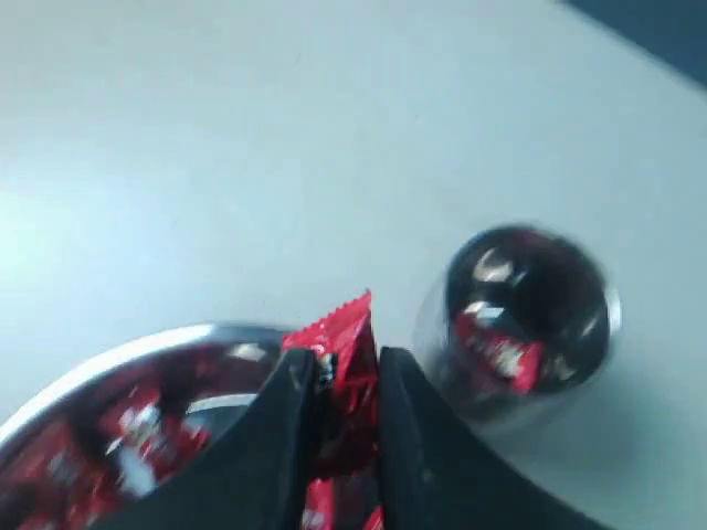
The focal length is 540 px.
[INFO] measured depth of the point at (161,197) (millimeters): 316
[INFO] the point at (429,92) observed depth (millimeters): 348
[INFO] distance from camera to the point at (413,403) (millimeters): 91
[INFO] the point at (637,438) depth (millimeters): 256
[INFO] front-most of the point at (324,392), the point at (156,329): point at (324,392)
[INFO] sensor-to-point at (509,178) distance (millimeters): 320
[INFO] direct distance the point at (324,392)–the point at (429,92) (millimeters): 279
